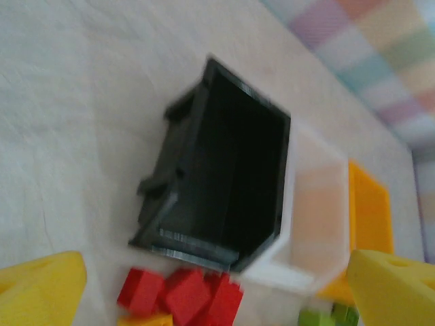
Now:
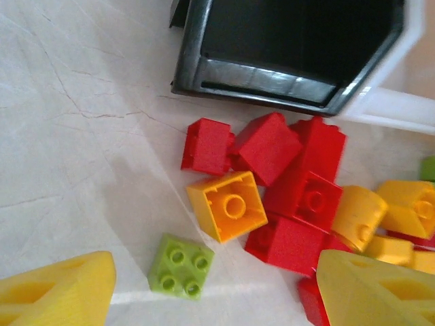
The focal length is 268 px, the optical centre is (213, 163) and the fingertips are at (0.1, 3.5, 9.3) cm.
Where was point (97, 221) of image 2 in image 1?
out of view
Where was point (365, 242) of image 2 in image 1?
out of view
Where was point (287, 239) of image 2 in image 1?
out of view
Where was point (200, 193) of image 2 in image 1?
out of view
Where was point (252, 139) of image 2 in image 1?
[176, 289]
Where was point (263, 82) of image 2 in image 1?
[192, 248]
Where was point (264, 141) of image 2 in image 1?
[185, 291]
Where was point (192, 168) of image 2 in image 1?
[129, 308]
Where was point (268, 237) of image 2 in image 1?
out of view
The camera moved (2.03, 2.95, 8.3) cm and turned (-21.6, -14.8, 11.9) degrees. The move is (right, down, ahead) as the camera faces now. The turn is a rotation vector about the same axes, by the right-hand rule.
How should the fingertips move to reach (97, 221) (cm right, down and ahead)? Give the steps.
Match in image 1: out of view, so can't triangulate
Estimated depth ≈ 16.4 cm
Right of the camera = (x - centre x) × depth / focal length = (97 - 213) × 16.4 / 268 = -7.1 cm
Down from the camera = (y - centre y) × depth / focal length = (221 - 163) × 16.4 / 268 = 3.5 cm
Offset = (right, down, depth) - fingertips = (-7.1, 3.5, 16.4) - (0.1, 3.5, 9.3) = (-7.2, 0.0, 7.1) cm
Between the fingers? no
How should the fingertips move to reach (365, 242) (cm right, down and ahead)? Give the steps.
Match in image 1: out of view, so can't triangulate
Estimated depth ≈ 19.9 cm
Right of the camera = (x - centre x) × depth / focal length = (365 - 213) × 19.9 / 268 = 11.3 cm
Down from the camera = (y - centre y) × depth / focal length = (242 - 163) × 19.9 / 268 = 5.9 cm
Offset = (right, down, depth) - fingertips = (11.3, 5.9, 19.9) - (0.1, 3.5, 9.3) = (11.2, 2.4, 10.6) cm
Between the fingers? no
